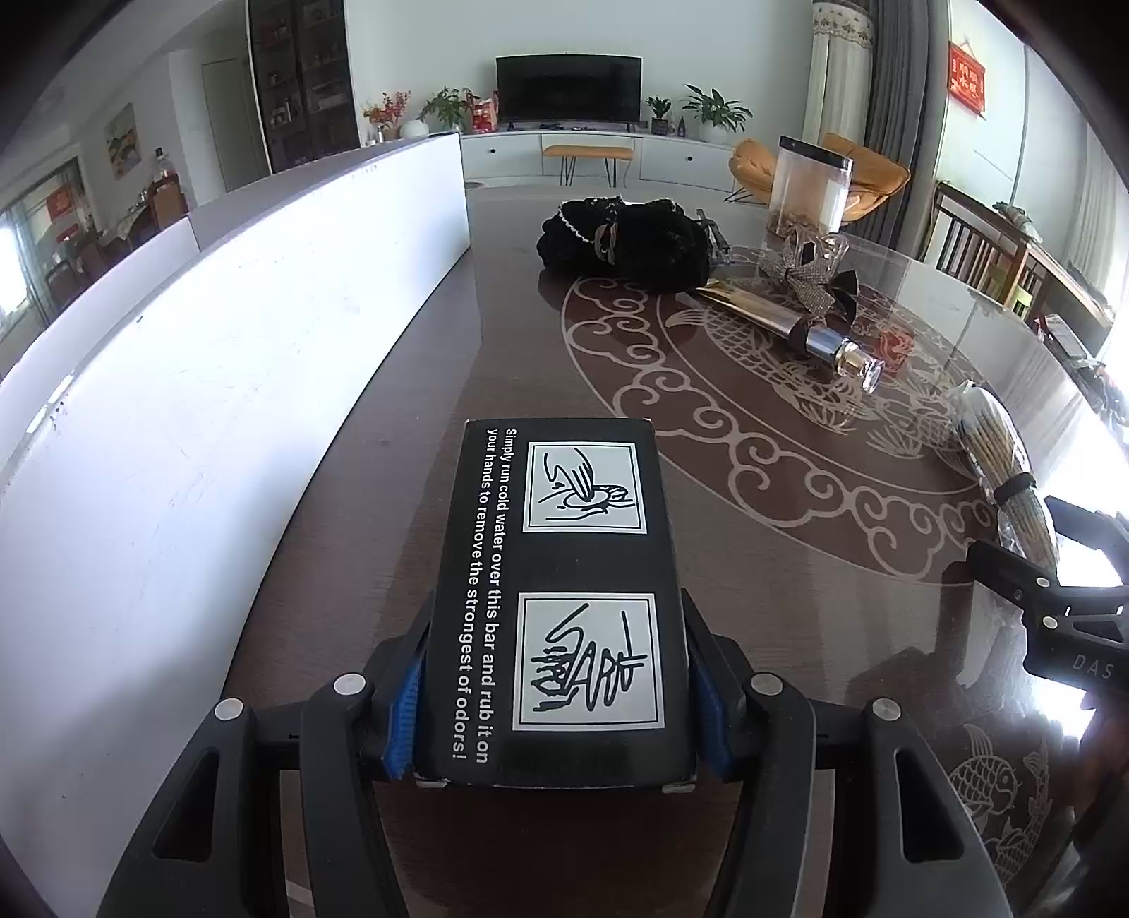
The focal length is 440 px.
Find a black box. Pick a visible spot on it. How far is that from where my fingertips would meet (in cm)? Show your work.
Where the fingertips would meet: at (553, 602), depth ≈ 13.1 cm
Black box: at (554, 667), depth ≈ 8.1 cm
Ahead = object depth - fingertip depth = 8.1 - 13.1 = -5.0 cm
Right of the fingertips ≈ 0.0 cm
Down from the fingertips ≈ 0.0 cm
Distance = √(ahead² + right² + down²) = √((-5.0)² + 0.0² + 0.0²) = 5.0 cm
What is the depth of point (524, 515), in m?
0.104
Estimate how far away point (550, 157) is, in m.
2.011
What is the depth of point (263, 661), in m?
0.111
